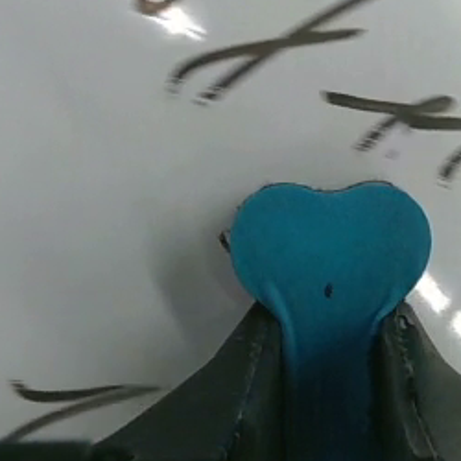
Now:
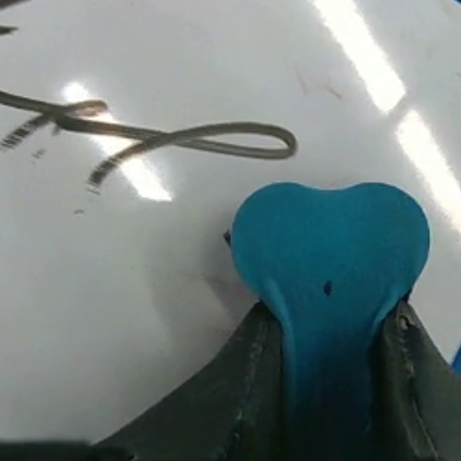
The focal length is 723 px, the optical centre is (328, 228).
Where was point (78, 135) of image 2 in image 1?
[427, 132]
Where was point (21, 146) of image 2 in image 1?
[374, 148]
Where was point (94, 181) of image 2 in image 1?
[445, 176]
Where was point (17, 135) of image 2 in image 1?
[370, 138]
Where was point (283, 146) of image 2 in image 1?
out of view
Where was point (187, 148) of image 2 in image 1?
out of view
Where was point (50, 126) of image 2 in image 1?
[401, 126]
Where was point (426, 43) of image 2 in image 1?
out of view
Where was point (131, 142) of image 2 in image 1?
out of view
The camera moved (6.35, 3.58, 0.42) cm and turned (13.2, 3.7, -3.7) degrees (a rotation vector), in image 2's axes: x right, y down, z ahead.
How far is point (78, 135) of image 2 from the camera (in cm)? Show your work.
In image 1: (427, 132)
Lens distortion: small
With the camera's turn undone = (427, 132) rotated by (-13.2, -3.7, 3.7) degrees = (380, 304)
Parallax in x = 380 - 78 = 302 px
Pixels from centre = 380 - 328 = 52 px
Depth = (focal length · move right - pixels from centre · move ahead) / parallax = (723 · 6.35 - 52 · 0.42) / 302 = (4591.05 - 21.84) / 302 = 4569.21 / 302 = 15.1 cm
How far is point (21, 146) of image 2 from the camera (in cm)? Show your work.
In image 1: (374, 148)
Lens distortion: small
With the camera's turn undone = (374, 148) rotated by (-13.2, -3.7, 3.7) degrees = (327, 317)
Parallax in x = 327 - 21 = 306 px
Pixels from centre = 327 - 328 = -1 px
Depth = (focal length · move right - pixels from centre · move ahead) / parallax = (723 · 6.35 - (-1) · 0.42) / 306 = (4591.05 - (-0.42)) / 306 = 4591.47 / 306 = 15.0 cm
